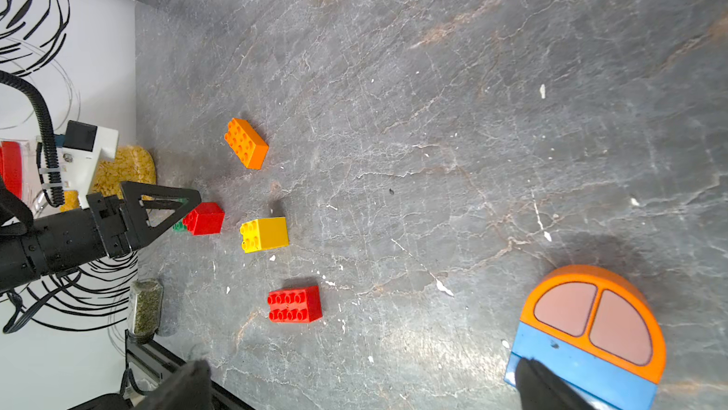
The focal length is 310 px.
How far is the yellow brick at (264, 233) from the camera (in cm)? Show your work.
Actual span ≈ 4.8 cm
Opposite edges: (242, 237), (286, 231)
Apparent span = √((286 - 242)² + (237 - 231)²) = 44 px
Depth = focal length × actual span / apparent span = 310 × 4.8 / 44 = 33.8 cm
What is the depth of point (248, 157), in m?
0.38
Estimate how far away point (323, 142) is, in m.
0.33
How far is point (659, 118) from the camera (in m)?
0.17
